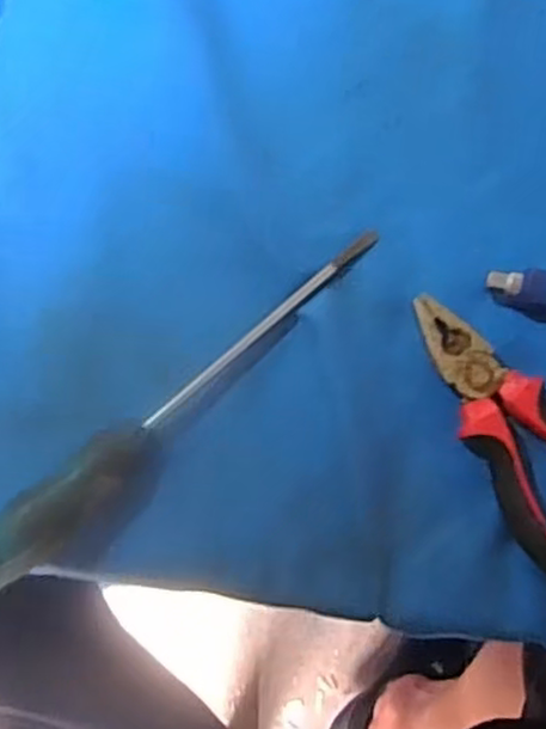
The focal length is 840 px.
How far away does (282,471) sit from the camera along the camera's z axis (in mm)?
394

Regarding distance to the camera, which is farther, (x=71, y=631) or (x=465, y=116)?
(x=71, y=631)

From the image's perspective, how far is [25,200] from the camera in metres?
0.436

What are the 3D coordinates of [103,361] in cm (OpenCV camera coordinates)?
(-8.4, -0.1, 41.9)

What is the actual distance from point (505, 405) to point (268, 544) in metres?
0.128

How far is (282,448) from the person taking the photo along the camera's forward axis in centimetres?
39.4

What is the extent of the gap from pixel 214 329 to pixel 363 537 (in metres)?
0.125

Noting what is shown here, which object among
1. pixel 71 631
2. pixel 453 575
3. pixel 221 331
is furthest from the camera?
pixel 71 631

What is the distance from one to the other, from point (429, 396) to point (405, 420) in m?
0.016

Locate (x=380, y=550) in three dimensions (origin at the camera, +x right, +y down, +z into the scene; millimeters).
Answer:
(50, 86, 380)

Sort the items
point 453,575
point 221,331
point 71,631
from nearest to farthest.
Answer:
point 453,575
point 221,331
point 71,631

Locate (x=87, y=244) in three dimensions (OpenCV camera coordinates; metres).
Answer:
(-0.093, -0.060, 0.430)

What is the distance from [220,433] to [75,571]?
100 millimetres

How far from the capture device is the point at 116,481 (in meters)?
0.390

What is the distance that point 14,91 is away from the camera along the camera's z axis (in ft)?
1.469

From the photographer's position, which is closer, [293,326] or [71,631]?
[293,326]

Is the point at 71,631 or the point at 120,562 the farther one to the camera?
the point at 71,631

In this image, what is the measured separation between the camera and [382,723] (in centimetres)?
84.4

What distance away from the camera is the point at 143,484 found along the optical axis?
39.4cm

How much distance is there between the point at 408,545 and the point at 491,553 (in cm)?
3.8

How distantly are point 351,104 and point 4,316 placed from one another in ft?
0.670

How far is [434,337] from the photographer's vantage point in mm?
386

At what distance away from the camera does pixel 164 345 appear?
0.418 meters
